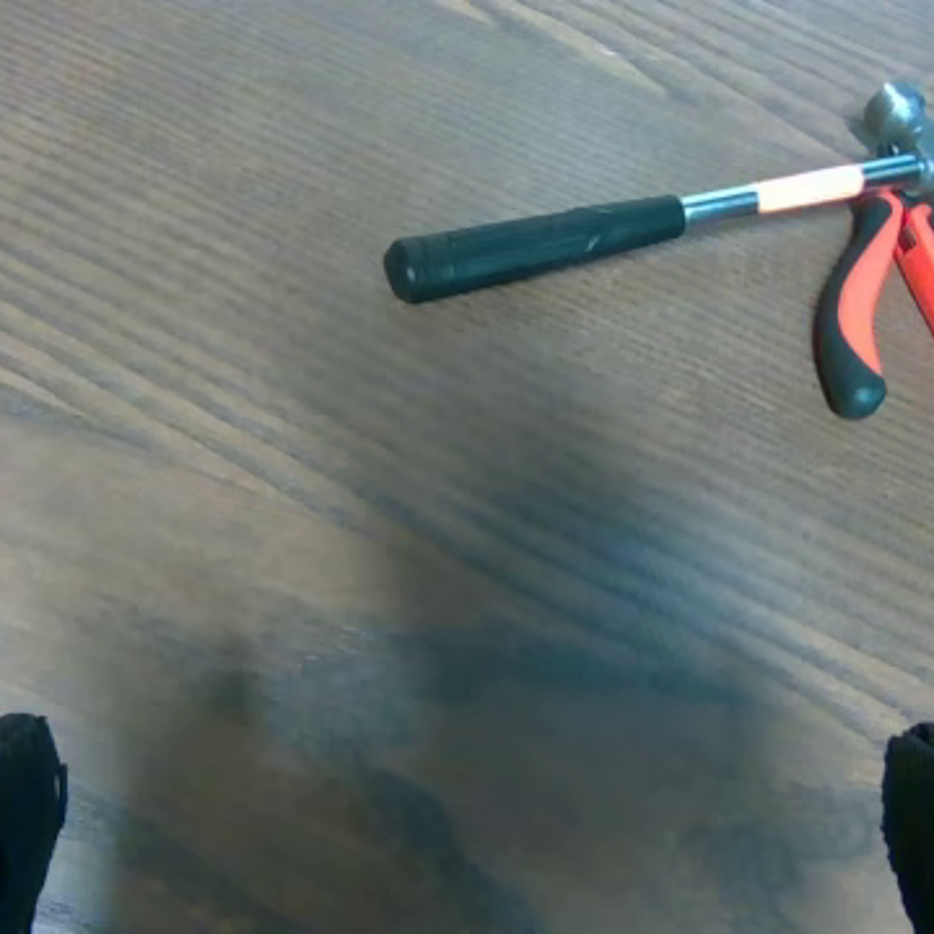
Along the gripper's own axes, the red-handled pliers @ (x=893, y=232) is offset from the fingertips by 12.2 centimetres right, 2.7 centimetres up and 17.9 centimetres forward.
